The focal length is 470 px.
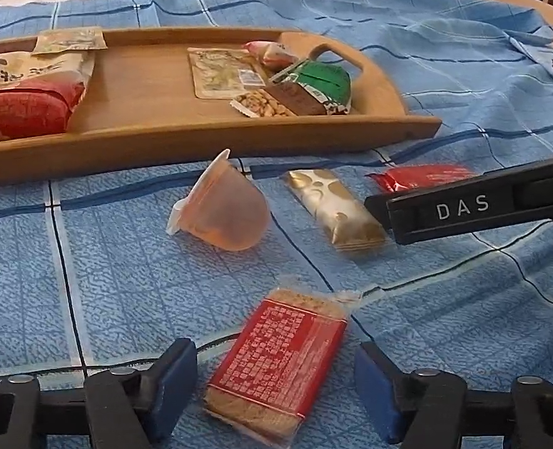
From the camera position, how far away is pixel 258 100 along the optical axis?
32.1 cm

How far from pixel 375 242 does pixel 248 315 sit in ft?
0.263

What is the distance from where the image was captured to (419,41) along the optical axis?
1.988 ft

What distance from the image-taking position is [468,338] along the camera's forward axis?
0.602ft

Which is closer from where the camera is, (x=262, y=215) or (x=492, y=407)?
(x=492, y=407)

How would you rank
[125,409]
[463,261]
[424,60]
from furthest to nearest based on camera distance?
[424,60]
[463,261]
[125,409]

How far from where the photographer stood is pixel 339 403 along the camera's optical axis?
0.153 metres

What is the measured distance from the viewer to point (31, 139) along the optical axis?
0.224 meters

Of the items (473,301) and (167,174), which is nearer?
(473,301)

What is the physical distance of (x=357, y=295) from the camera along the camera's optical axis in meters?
0.199

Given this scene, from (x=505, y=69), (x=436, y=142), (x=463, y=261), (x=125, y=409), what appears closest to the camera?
(x=125, y=409)

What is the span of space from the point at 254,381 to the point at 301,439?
0.082 feet

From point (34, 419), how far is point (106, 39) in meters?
0.427

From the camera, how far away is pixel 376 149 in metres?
0.319

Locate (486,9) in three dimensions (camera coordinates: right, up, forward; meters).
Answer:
(0.448, 0.467, 0.857)

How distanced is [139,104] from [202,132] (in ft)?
0.285

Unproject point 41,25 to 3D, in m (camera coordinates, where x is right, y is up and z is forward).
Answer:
(-0.284, 0.242, 0.479)

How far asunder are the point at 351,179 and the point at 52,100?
0.593ft

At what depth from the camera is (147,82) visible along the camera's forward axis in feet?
1.155

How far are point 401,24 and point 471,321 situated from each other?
2.323ft

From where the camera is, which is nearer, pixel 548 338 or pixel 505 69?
pixel 548 338

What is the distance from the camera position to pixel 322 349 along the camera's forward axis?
0.163 meters

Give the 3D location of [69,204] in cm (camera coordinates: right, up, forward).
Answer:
(-10.5, 1.1, 22.2)
